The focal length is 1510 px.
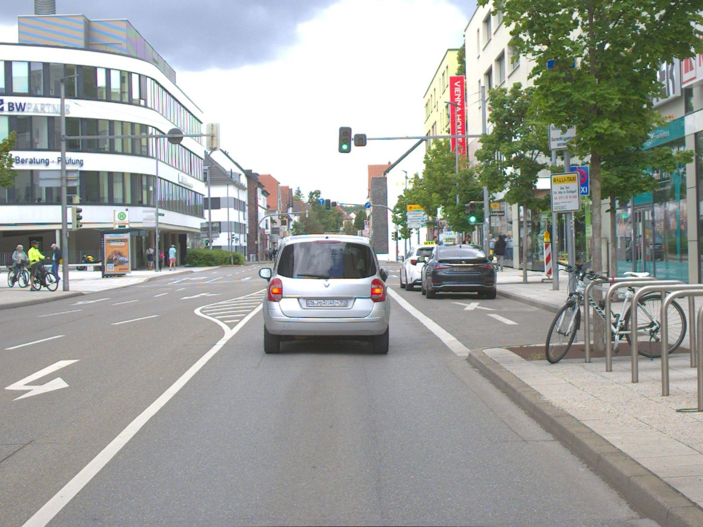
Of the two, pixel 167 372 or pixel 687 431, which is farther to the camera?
pixel 167 372

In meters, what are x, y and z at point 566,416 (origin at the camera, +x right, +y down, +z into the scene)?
(1.71, 1.22, 12.00)

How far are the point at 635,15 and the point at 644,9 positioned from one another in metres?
0.32

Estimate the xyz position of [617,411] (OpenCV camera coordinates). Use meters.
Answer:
(2.15, 1.19, 12.16)

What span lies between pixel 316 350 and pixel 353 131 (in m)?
40.3

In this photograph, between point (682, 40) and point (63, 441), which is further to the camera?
point (682, 40)

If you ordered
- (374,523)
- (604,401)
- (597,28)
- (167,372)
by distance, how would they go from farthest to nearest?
(597,28), (167,372), (604,401), (374,523)

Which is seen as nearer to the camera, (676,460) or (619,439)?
(676,460)

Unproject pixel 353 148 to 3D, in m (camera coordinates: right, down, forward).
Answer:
(0.06, -4.57, 59.94)

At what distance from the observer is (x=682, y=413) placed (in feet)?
39.1

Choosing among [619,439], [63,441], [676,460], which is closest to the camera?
[676,460]

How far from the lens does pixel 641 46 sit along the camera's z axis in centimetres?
1719

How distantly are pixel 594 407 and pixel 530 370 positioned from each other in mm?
3555

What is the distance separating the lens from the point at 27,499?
878 centimetres

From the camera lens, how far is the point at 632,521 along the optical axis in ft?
27.1

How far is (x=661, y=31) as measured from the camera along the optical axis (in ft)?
58.0

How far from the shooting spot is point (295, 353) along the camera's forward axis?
2008 cm

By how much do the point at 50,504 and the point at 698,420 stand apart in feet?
17.1

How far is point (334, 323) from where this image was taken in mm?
18797

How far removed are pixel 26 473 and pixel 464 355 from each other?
35.6 feet

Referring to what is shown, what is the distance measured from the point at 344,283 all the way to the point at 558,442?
7.79 metres

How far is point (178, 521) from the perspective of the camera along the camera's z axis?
8.15 metres

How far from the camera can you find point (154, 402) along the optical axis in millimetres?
13912
